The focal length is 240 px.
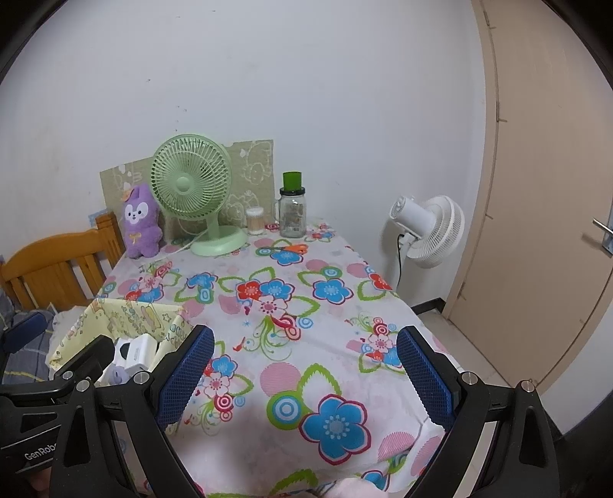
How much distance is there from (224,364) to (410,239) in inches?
29.02

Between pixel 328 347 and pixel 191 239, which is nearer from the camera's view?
pixel 328 347

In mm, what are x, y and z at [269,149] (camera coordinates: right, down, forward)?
(-109, -350, 670)

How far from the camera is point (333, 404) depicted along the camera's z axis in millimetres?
261

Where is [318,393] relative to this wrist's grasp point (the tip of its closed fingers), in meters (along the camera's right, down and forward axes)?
(0.017, 0.135, 0.147)

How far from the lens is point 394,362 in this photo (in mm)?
311

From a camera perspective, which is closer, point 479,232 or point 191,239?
point 191,239

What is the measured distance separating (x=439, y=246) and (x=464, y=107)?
2.455ft

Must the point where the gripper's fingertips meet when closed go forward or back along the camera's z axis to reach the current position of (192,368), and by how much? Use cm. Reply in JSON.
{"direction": "back", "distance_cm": 4.5}

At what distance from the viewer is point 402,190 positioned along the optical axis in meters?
0.88

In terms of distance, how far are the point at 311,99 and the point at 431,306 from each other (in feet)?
4.46

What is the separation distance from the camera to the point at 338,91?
2.038ft

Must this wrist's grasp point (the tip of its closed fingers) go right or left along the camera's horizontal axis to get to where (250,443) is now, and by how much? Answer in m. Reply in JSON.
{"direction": "left", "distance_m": 0.065}

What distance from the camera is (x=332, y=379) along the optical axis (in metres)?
0.29

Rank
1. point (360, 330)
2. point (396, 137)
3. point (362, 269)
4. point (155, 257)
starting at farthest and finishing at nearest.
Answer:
point (396, 137)
point (155, 257)
point (362, 269)
point (360, 330)

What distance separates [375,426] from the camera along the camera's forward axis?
8.98 inches

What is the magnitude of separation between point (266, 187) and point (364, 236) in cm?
43.9

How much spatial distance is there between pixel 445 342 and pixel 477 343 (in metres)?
0.22

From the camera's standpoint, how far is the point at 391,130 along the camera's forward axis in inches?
29.01

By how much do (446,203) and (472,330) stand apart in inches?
35.41

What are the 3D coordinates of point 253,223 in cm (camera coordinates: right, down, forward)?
(-15.5, -11.9, 69.6)

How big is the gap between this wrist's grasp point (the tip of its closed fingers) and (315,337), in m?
0.25

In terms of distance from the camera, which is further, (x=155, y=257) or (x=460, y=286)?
(x=460, y=286)

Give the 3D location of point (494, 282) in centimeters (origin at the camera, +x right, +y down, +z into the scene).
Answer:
(100.5, 10.5, 94.9)

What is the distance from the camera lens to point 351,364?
12.39 inches

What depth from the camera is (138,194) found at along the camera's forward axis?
56.8 cm

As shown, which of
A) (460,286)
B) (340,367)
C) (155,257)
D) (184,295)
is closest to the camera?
(340,367)
